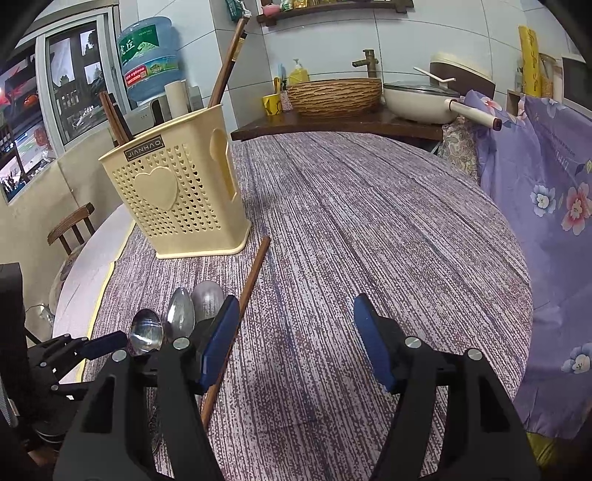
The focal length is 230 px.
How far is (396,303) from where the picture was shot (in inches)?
6.69

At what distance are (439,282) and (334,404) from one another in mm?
138

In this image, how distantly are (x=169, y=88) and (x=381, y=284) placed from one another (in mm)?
885

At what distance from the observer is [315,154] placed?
0.443 m

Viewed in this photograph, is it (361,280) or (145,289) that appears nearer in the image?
(361,280)

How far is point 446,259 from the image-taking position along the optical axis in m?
0.193

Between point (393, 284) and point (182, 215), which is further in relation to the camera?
point (182, 215)

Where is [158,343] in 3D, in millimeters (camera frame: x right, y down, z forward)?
(-120, 91, 158)

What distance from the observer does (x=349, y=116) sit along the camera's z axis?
0.703 meters

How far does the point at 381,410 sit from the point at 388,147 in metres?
0.476

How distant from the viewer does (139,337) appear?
0.156 meters

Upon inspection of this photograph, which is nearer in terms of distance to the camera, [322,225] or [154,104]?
[322,225]

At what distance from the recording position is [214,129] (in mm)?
182

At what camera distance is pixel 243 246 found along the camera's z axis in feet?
0.830

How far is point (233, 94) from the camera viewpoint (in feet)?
2.597

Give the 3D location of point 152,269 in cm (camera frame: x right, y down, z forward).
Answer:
(-18.4, 3.8, 25.0)

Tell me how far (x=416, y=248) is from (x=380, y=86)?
0.761 metres

